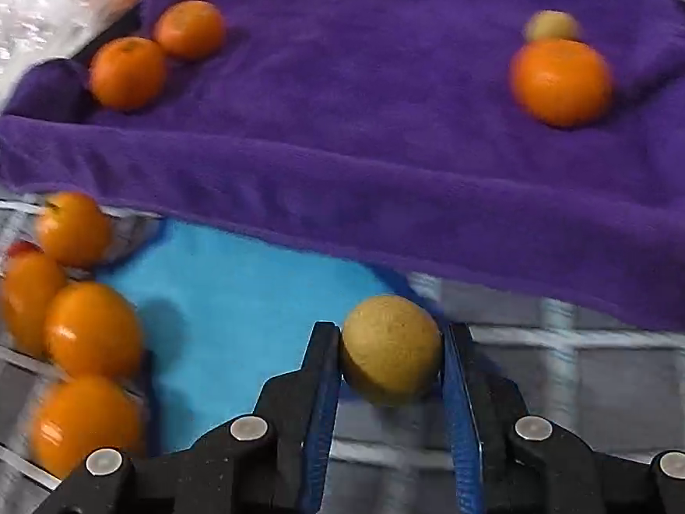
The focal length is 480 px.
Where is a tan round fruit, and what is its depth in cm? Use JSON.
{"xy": [391, 359], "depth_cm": 10.6}
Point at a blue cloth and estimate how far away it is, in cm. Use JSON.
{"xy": [241, 301], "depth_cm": 15.5}
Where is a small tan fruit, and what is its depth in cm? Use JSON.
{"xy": [551, 24], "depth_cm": 21.2}
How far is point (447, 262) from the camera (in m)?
0.147
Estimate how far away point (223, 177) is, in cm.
15.5
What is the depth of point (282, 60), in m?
0.243
